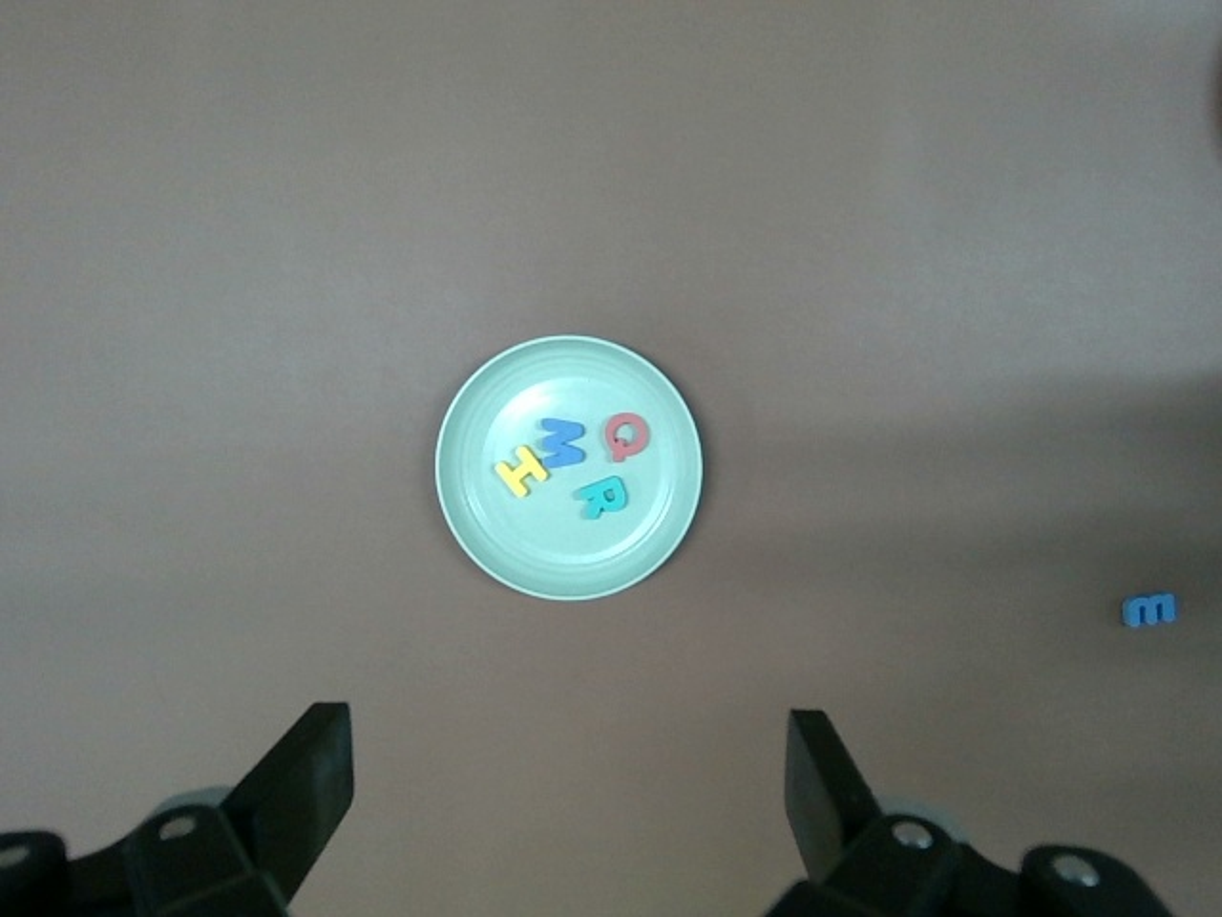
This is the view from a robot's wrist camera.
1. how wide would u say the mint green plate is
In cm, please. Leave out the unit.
20.0
